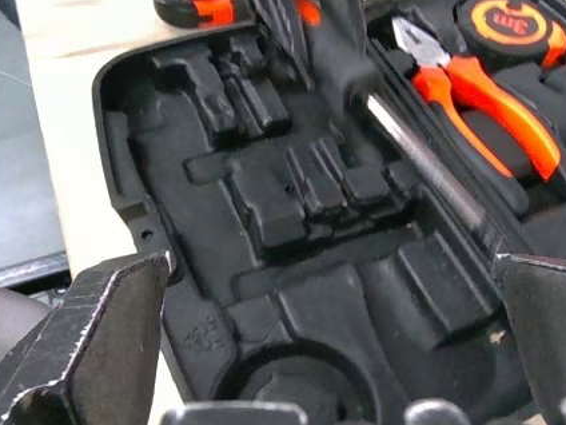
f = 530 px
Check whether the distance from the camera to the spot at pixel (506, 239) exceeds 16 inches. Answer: no
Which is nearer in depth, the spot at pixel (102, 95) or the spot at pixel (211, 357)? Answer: the spot at pixel (211, 357)
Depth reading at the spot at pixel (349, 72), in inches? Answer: 9.7 inches
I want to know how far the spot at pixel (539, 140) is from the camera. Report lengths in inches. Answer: 10.3 inches
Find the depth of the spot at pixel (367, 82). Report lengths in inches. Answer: 9.8 inches
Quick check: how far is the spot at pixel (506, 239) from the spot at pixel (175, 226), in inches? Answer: 5.9 inches
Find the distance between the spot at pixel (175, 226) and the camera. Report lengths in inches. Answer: 9.8 inches
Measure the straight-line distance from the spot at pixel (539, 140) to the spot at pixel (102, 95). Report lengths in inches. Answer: 8.7 inches
